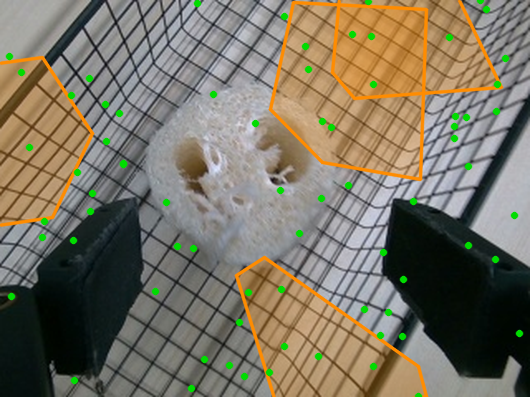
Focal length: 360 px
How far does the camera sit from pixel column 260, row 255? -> approximately 10.7 centimeters
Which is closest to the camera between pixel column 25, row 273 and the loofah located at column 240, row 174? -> the loofah located at column 240, row 174
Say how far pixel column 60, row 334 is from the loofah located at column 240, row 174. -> approximately 6.7 centimeters
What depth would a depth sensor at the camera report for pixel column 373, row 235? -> approximately 20.5 centimeters
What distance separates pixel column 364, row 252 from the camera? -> approximately 20.3 centimeters
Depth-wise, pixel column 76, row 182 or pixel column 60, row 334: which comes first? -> pixel column 60, row 334
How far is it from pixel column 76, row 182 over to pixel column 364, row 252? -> approximately 16.0 centimeters
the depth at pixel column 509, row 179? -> approximately 22.4 centimeters
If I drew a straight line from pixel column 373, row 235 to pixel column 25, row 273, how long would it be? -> approximately 18.5 centimeters
